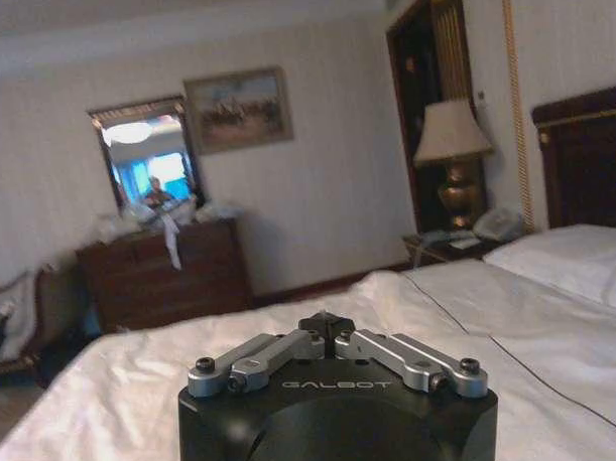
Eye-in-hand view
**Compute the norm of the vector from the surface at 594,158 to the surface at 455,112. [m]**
0.76

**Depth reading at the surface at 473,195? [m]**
2.24

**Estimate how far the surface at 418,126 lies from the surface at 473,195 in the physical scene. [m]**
1.35

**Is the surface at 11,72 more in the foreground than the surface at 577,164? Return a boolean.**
false

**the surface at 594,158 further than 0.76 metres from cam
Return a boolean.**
true

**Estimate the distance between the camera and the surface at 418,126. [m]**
3.40

